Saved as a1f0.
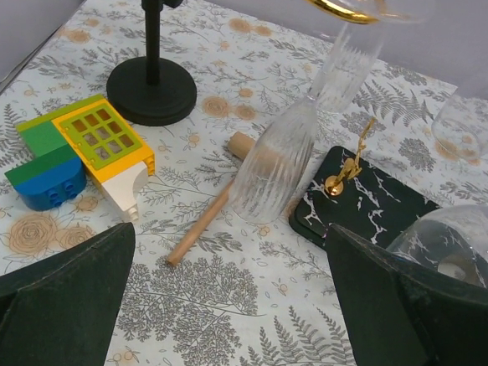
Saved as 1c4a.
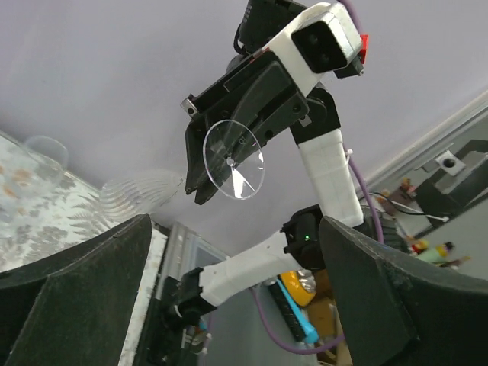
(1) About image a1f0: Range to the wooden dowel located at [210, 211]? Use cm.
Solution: 34.6 centimetres.
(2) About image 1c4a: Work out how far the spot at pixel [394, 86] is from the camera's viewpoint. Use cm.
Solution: 65.3 centimetres.
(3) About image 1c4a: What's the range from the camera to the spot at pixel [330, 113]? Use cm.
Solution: 34.6 centimetres.
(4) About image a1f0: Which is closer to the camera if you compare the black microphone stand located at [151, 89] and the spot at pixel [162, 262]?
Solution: The spot at pixel [162, 262].
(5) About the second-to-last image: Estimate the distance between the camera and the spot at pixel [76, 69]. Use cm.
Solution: 42.9 centimetres.
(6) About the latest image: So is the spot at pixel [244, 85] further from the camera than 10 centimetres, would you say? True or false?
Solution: True.
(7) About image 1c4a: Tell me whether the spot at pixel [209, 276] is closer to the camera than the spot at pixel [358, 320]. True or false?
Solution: False.
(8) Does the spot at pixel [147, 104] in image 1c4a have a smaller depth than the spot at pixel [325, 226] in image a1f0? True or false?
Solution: False.
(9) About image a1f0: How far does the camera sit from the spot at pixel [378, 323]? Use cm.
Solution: 9.8 centimetres.
